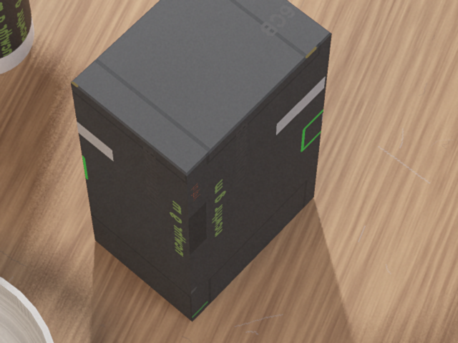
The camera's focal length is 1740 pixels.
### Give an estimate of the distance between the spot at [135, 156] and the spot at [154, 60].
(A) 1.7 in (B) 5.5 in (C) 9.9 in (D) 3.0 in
(A)

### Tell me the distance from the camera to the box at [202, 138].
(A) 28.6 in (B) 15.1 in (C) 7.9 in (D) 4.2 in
(A)

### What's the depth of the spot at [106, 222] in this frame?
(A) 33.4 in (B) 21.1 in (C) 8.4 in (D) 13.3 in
(A)

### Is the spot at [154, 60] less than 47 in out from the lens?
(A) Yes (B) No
(A)

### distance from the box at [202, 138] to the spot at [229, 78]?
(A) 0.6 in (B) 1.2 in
(B)

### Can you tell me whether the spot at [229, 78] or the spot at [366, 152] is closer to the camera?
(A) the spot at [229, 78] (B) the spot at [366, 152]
(A)

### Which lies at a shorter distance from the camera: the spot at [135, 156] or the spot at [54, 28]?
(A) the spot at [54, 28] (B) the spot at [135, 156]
(B)

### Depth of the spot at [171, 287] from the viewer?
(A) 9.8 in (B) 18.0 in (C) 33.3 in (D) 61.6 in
(C)

